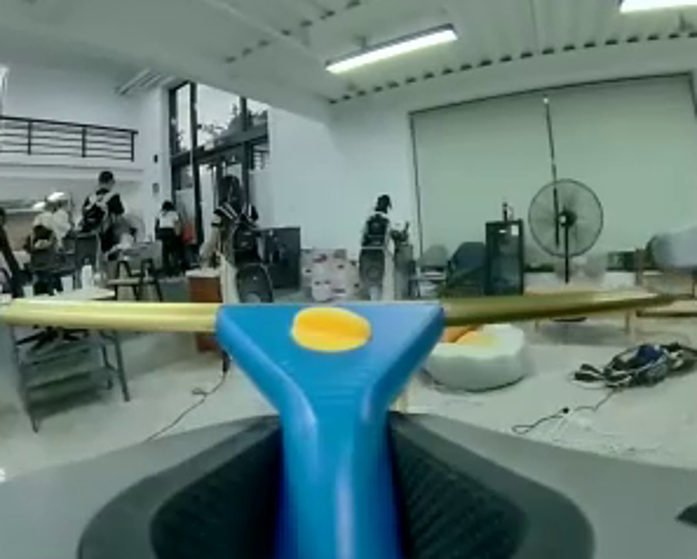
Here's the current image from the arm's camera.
What distance is the spot at pixel (132, 31) from the camera at? Round it.
218 centimetres
Tell me how far into the scene the spot at pixel (623, 139) sits, measured from the camera. Round it.
330 centimetres
Does the camera see the spot at pixel (317, 78) from a shorter distance than the spot at pixel (38, 409)? Return a boolean.
False
How far is the spot at pixel (195, 362) from me, looking through this camera? Round it.
289 centimetres
